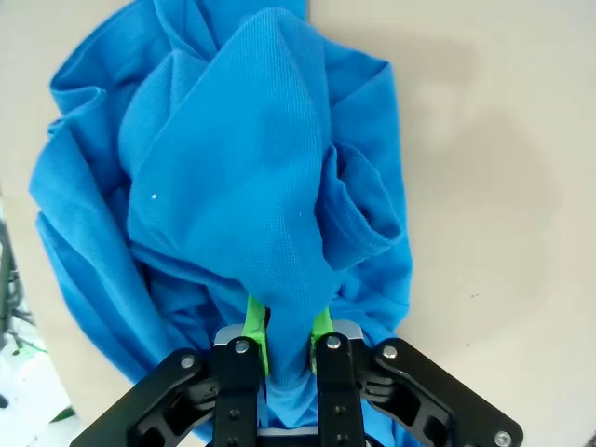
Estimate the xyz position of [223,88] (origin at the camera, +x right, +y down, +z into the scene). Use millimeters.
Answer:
(-26, -46, 104)

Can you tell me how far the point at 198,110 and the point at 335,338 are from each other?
0.291ft

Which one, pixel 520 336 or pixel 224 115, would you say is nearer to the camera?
pixel 224 115

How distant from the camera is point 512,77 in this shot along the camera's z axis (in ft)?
0.421

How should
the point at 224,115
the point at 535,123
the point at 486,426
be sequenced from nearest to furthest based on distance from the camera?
the point at 486,426
the point at 224,115
the point at 535,123

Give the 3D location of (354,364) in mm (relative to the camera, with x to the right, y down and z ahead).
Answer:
(16, 43, 99)

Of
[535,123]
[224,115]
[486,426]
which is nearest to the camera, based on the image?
[486,426]

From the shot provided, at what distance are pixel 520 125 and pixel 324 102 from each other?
100mm

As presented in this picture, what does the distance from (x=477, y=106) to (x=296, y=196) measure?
10.1 cm

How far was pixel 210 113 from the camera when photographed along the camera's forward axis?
106 millimetres

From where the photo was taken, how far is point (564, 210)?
0.139 meters

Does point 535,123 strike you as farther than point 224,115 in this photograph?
Yes

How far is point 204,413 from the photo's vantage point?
0.320 feet

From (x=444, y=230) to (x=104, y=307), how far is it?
0.574ft

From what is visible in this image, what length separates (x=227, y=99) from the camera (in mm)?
104

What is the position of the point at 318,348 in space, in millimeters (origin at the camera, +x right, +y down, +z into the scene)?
(5, 39, 102)

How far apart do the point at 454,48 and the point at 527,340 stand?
0.166m

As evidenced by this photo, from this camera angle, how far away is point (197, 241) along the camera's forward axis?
0.116 m

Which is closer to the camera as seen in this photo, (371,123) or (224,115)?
(224,115)

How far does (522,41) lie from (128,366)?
0.851ft

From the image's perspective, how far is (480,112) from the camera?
0.137 m

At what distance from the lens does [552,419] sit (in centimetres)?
17.3

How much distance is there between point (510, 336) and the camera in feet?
0.537
